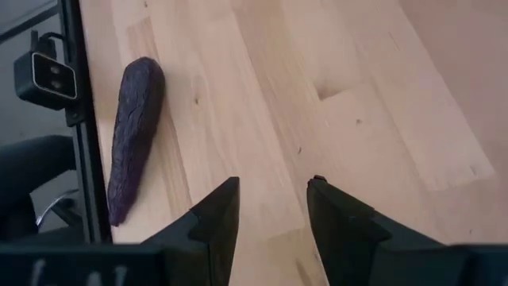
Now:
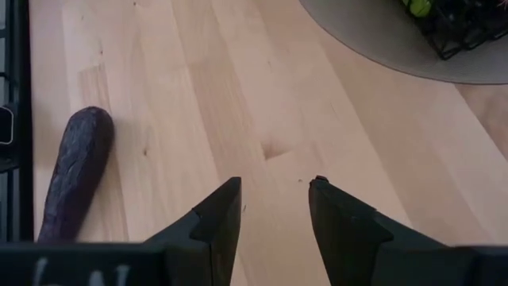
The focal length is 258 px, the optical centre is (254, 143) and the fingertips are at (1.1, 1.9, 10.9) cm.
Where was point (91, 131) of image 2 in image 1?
[146, 80]
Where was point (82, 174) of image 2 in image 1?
[141, 120]
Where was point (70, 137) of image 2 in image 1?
[127, 87]
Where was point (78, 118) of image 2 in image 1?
[132, 68]
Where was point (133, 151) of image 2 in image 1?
[185, 100]
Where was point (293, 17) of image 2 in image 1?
out of view
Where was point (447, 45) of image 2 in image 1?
out of view
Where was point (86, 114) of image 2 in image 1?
[140, 64]
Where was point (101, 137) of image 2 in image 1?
[154, 86]
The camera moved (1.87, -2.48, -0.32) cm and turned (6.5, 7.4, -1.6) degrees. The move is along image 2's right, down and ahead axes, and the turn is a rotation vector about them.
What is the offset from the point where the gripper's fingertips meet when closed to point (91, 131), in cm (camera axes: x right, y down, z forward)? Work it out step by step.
Same point in image 1: (146, 80)
Lens distortion: small
Corrected for the turn = (146, 80) rotated by (-6.5, -7.4, 1.6) degrees = (109, 104)
Shift in y = 104 - 131 = -27 px
Pixels from centre = 104 - 143 = -39 px
Depth = (focal length · move down - pixels from centre · move ahead) / shift = (258 · (-2.48) - (-39) · (-0.32)) / (-27) = (-639.84 - 12.48) / (-27) = -652.32 / (-27) = 24.2 cm
Right of the camera ≈ -15.5 cm
Down from the camera ≈ -1.1 cm
Offset = (right, down, depth) - fingertips = (-15.5, -1.1, 24.2) - (1.1, 1.9, 10.9) = (-16.6, -3.0, 13.3) cm
Between the fingers? no
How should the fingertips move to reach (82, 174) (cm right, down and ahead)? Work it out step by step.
Same point in image 1: (141, 120)
Lens distortion: small
Corrected for the turn = (141, 120) rotated by (-6.5, -7.4, 1.6) degrees = (100, 145)
Shift in y = 145 - 174 = -29 px
Pixels from centre = 145 - 143 = 2 px
Depth = (focal length · move down - pixels from centre · move ahead) / shift = (258 · (-2.48) - 2 · (-0.32)) / (-29) = (-639.84 - (-0.64)) / (-29) = -639.2 / (-29) = 22.0 cm
Right of the camera = (x - centre x) · depth / focal length = (82 - 254) · 22.0 / 258 = -14.7 cm
Down from the camera = (y - centre y) · depth / focal length = (174 - 143) · 22.0 / 258 = 2.6 cm
Offset = (right, down, depth) - fingertips = (-14.7, 2.6, 22.0) - (1.1, 1.9, 10.9) = (-15.8, 0.7, 11.1) cm
Between the fingers? no
